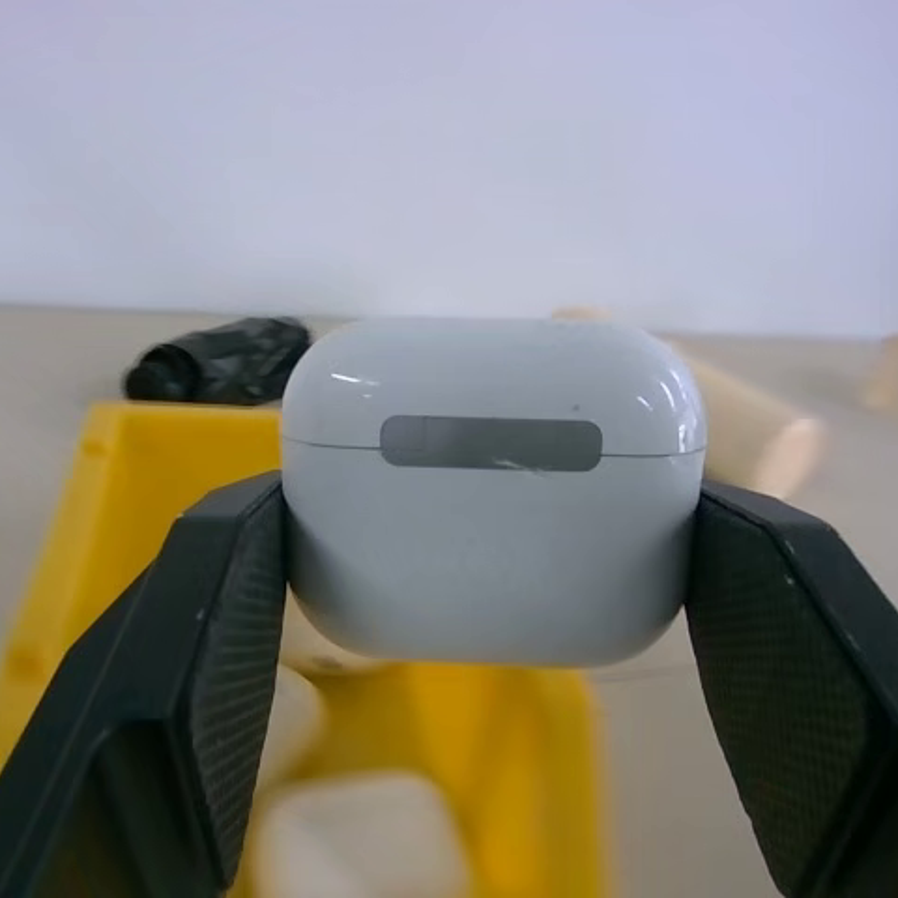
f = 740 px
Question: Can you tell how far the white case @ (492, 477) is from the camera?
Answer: 8.5 cm

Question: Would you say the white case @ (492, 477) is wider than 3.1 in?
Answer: Nope

